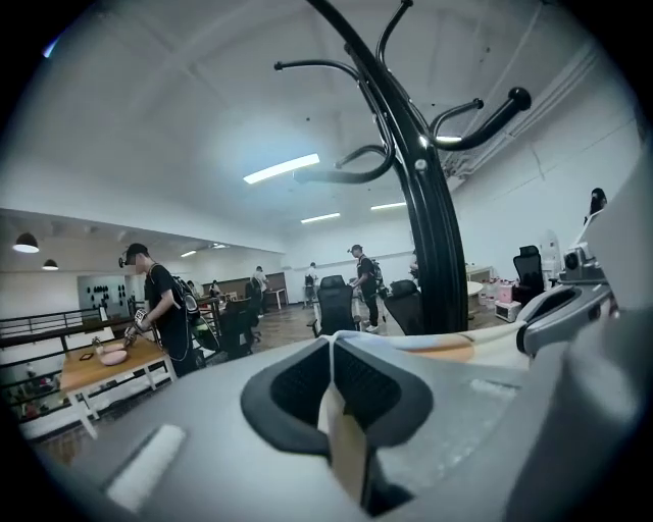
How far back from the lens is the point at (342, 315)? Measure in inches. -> 76.6 inches.
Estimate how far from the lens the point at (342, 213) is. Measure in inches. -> 196.4 inches.
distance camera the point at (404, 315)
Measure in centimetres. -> 132.1 centimetres.
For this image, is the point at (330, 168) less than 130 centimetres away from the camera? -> No.
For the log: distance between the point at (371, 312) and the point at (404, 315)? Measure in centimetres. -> 151.5 centimetres.
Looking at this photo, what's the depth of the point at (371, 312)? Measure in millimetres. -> 2768 millimetres.
